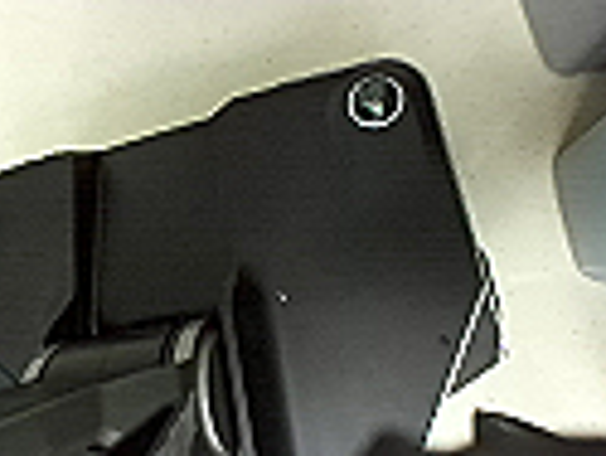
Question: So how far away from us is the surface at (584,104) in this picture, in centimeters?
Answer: Approx. 66.3 centimeters

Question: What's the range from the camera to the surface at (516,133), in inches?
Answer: Approx. 26.5 inches

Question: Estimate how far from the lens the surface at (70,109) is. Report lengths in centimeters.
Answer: Approx. 84.0 centimeters

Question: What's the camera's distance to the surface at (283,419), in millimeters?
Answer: Approx. 384 millimeters

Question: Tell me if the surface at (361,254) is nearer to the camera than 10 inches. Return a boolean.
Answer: False

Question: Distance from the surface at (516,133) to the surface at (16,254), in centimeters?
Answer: Approx. 70.2 centimeters

